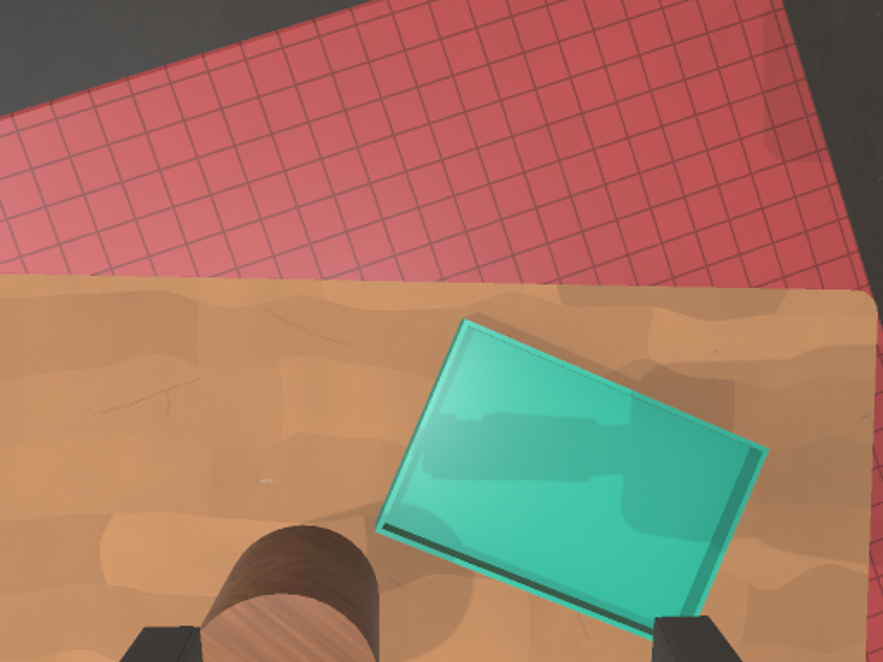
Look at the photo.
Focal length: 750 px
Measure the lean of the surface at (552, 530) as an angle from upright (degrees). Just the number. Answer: 90
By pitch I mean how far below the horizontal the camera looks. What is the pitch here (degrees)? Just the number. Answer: 85
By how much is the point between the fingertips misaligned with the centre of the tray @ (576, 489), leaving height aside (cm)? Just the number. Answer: 5.6
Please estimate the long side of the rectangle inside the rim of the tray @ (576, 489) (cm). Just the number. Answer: 10.8
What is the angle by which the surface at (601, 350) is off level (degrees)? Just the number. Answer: 0
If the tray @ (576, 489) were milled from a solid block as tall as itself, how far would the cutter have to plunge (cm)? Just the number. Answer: 0.8
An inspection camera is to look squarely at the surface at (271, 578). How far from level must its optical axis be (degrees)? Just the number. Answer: 0
